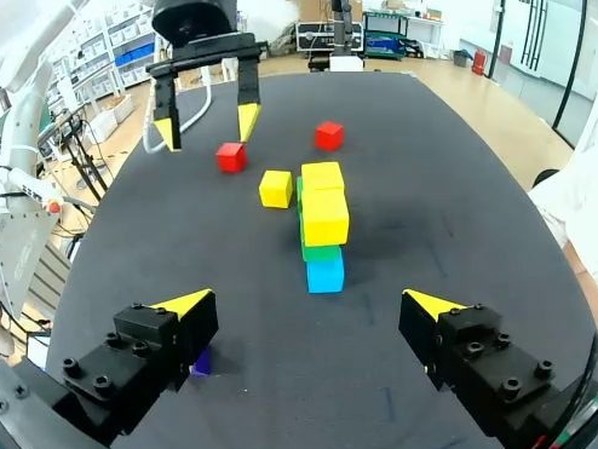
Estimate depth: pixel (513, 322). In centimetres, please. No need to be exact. 17 cm.
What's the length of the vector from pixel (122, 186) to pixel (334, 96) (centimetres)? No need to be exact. 44 cm.
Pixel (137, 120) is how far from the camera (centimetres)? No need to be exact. 235 cm.
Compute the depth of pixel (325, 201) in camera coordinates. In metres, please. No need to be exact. 0.18 m.
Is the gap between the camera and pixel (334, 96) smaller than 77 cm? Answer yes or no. Yes.
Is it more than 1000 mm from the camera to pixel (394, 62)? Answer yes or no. Yes.
